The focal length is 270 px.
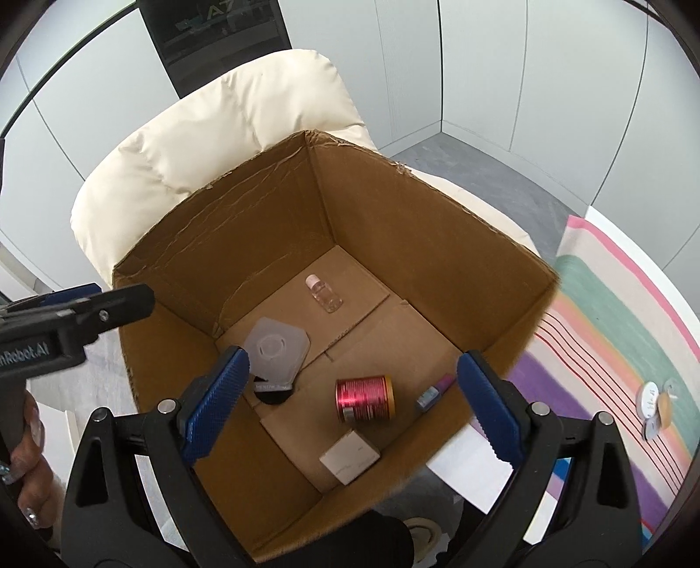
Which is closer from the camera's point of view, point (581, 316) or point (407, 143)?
point (581, 316)

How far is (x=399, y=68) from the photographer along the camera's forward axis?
0.875 metres

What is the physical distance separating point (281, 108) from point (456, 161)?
1.042 m

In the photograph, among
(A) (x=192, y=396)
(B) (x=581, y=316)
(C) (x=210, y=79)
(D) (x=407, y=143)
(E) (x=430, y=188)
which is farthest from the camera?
(D) (x=407, y=143)

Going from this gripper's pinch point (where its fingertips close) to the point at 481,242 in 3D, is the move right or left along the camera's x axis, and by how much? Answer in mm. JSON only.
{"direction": "right", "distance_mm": 95}

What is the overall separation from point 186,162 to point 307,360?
1.132 feet

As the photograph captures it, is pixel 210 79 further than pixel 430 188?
Yes

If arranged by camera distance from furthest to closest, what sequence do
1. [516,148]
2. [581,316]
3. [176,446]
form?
1. [516,148]
2. [581,316]
3. [176,446]

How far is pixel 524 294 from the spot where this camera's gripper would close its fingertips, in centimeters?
13.7

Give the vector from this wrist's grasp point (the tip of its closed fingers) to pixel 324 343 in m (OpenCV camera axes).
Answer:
(-0.038, 0.056, 0.232)

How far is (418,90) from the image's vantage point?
1.015 meters

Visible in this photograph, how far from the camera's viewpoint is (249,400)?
1.070 ft

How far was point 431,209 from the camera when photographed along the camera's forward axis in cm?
20.9

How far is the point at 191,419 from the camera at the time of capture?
0.062m

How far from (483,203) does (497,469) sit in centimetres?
32.5

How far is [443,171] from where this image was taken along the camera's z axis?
3.675 feet

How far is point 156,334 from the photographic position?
22.3cm

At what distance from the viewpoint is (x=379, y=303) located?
38.0 centimetres

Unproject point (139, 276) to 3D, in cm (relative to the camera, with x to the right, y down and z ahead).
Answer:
(-23.8, 0.1, 23.6)

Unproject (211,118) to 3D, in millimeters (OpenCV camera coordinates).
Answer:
(-214, -242, 321)

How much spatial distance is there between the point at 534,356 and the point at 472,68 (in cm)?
123.5

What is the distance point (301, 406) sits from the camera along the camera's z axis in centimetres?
31.6

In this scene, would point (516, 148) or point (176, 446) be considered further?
point (516, 148)

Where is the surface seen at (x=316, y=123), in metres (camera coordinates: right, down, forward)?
(-0.054, -0.242, 0.378)

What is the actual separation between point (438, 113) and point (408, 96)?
276mm

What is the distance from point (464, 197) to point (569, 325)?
230 mm

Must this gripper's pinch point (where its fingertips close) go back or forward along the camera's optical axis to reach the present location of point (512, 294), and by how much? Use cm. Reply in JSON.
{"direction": "forward", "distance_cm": 5.5}
